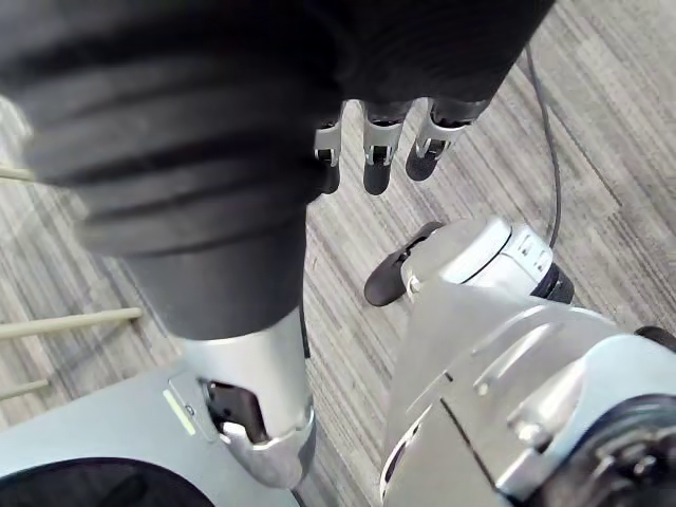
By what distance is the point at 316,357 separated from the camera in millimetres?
643

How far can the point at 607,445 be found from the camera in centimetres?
8.1

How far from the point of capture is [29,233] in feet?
2.767

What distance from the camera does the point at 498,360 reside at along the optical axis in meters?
0.111

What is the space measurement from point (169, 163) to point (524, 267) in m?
0.267

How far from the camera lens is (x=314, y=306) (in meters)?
0.642

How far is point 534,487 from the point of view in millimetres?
84

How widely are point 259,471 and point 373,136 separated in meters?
0.139

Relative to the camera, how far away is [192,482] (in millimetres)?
504

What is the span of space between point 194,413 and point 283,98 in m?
0.669

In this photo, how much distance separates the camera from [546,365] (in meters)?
0.094

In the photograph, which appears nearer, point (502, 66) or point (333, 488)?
point (502, 66)

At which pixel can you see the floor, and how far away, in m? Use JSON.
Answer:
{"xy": [601, 116], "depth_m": 0.513}

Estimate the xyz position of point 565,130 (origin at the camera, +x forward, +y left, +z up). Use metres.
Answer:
(0.526, -0.387, 0.219)

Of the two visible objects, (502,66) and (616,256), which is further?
(616,256)

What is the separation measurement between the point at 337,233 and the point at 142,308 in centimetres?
49.3

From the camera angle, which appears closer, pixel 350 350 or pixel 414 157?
pixel 414 157

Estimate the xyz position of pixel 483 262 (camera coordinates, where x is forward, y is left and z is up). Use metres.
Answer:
(0.244, -0.117, 0.002)
